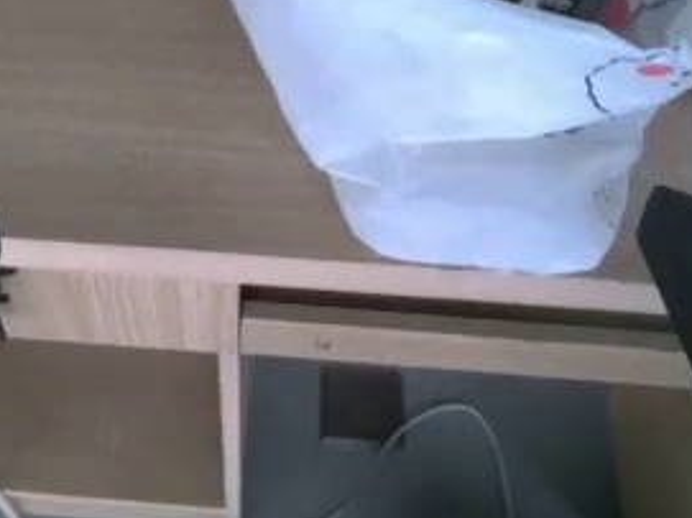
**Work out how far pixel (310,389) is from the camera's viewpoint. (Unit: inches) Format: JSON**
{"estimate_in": 46.7}

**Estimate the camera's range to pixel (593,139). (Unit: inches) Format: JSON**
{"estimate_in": 18.0}

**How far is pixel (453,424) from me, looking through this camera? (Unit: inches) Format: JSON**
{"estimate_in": 46.7}

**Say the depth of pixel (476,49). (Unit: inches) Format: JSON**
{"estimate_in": 14.3}

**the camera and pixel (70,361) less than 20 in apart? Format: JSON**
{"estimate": false}

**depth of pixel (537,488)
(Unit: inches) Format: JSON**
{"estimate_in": 45.4}

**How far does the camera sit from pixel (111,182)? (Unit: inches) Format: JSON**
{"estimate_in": 18.5}

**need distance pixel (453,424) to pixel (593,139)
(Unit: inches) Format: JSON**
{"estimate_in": 30.9}

